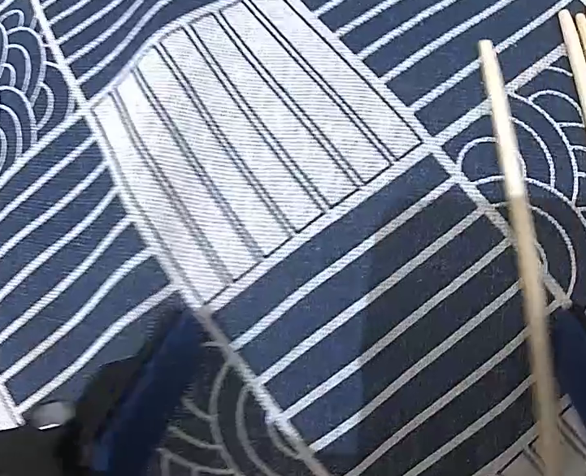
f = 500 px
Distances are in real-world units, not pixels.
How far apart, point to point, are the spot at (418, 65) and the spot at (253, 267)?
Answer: 71 mm.
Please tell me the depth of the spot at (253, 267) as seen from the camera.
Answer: 127 mm.
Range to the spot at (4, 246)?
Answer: 140 mm.
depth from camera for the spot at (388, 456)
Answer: 113 mm.
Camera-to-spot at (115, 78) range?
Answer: 144 mm.
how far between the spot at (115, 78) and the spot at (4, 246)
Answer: 64 mm.
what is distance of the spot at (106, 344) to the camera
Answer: 129 mm.
